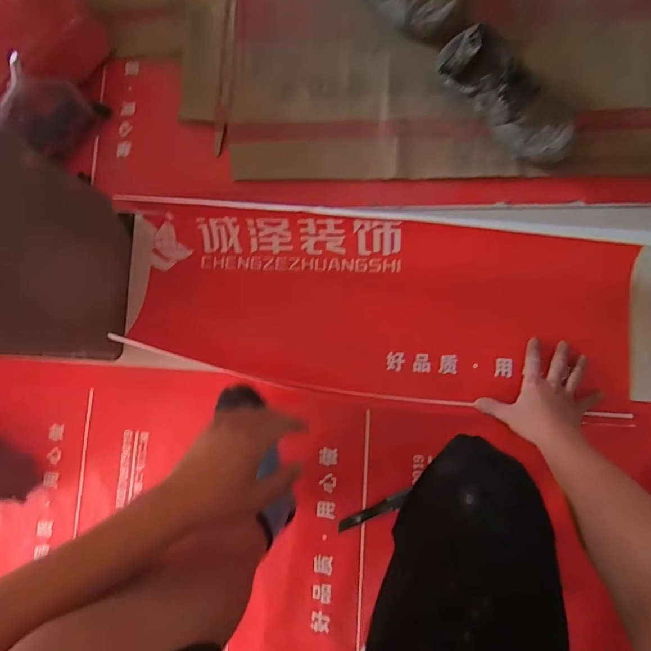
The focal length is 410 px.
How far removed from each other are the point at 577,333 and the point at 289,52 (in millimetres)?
701

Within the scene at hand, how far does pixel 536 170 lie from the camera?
66.8cm

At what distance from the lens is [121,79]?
0.801 m

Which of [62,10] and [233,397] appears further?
[62,10]

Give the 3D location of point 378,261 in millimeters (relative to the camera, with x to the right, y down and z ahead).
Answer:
(87, -107, 684)

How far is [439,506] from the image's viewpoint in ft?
1.288

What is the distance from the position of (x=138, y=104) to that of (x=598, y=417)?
97.7cm

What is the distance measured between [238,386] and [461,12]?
2.726ft

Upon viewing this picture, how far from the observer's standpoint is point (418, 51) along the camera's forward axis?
690 mm

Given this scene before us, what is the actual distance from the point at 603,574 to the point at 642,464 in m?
0.333

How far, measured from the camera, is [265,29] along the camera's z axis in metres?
0.741

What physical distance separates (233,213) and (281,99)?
0.761ft

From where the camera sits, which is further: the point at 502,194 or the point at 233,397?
the point at 502,194

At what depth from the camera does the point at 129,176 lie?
0.775 m

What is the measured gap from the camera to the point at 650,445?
0.583 meters

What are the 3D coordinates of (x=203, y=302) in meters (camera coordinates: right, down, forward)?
(-0.220, -0.042, 0.740)

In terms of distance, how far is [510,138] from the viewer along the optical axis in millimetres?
647

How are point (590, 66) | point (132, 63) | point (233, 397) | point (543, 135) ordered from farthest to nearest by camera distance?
point (132, 63), point (590, 66), point (543, 135), point (233, 397)

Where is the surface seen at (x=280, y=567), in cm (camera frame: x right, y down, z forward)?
(-7.2, 38.9, 66.0)

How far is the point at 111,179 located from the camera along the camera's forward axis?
778 millimetres

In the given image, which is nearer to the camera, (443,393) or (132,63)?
(443,393)

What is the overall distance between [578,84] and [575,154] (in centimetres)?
14.2

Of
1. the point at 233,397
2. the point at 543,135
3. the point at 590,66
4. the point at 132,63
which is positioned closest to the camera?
the point at 233,397
